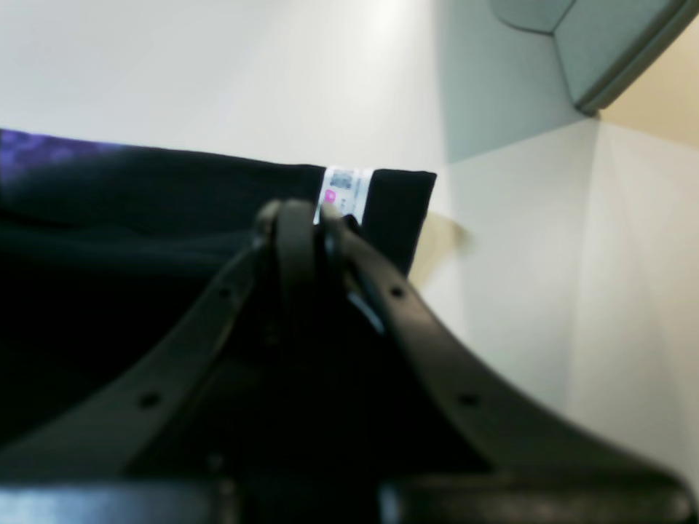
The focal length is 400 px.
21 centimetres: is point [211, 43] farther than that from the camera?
Yes.
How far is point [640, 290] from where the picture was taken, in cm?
31.1 centimetres.
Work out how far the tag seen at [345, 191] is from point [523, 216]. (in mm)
146 millimetres.
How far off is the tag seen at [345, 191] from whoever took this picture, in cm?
25.9 centimetres.
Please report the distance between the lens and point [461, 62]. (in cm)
37.7 centimetres.
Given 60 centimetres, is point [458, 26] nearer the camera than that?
Yes.
